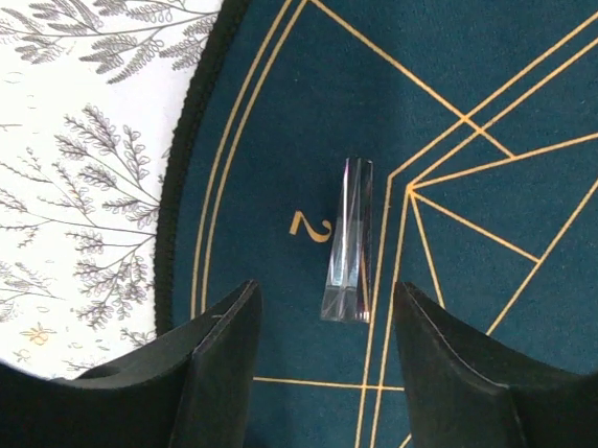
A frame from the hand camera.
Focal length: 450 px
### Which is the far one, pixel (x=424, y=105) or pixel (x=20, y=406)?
Pixel (x=424, y=105).

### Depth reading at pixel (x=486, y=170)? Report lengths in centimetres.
16.3 cm.

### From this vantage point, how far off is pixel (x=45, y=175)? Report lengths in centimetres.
20.4 cm.

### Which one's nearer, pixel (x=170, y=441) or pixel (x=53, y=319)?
Pixel (x=170, y=441).

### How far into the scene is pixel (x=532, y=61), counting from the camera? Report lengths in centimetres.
14.9 cm.

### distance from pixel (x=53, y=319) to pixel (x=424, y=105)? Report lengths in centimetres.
19.9 cm.

